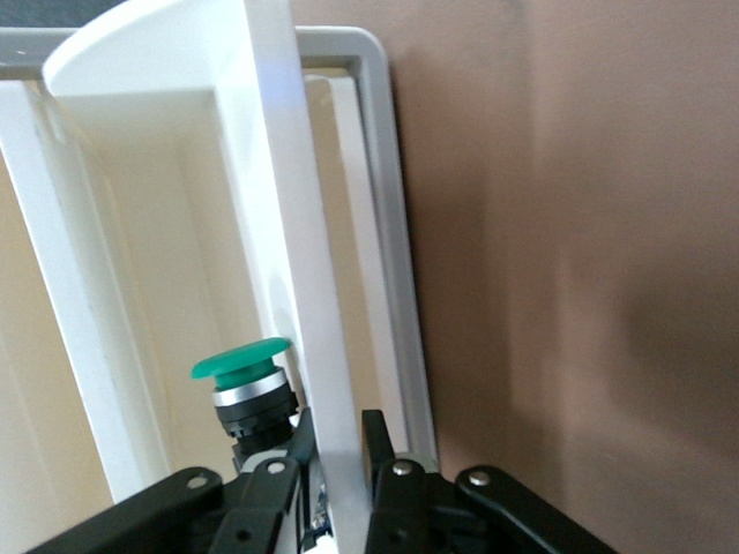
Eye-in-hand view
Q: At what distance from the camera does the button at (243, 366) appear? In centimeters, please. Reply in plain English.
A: The depth of the button at (243, 366) is 15.6 centimeters.
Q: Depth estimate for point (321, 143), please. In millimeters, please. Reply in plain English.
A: Point (321, 143) sits 244 millimeters from the camera.
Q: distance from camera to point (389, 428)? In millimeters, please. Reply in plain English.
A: The z-distance from the camera to point (389, 428) is 252 millimeters.
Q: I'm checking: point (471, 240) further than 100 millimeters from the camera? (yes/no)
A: Yes
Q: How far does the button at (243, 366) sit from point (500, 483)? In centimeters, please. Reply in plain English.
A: The straight-line distance between point (500, 483) and the button at (243, 366) is 9.1 centimeters.
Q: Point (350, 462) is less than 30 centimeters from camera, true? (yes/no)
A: Yes
